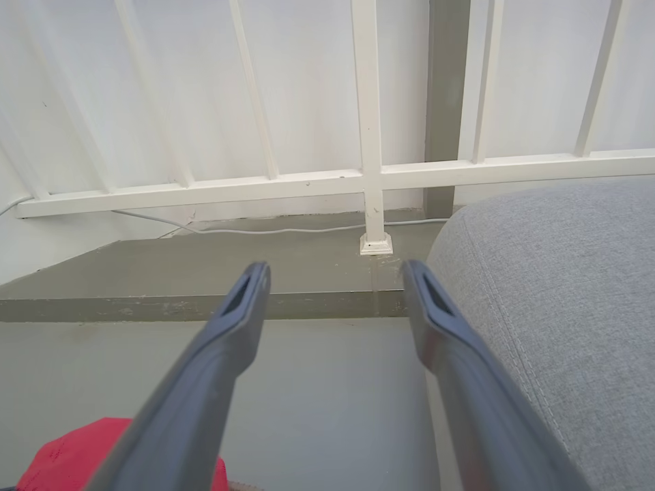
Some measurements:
**Say the depth of the seat at 623,292. (Unit: m)**
about 0.223 m

**Judging from the image, how far is the surface at 284,352 from the surface at 295,468 (m)?**
about 0.209 m

**Calculate the distance from the surface at 306,468 to the seat at 623,292. (Unit: m)**
about 0.444 m

**Report the depth value at the surface at 306,468. (Unit: m)**
about 0.470 m

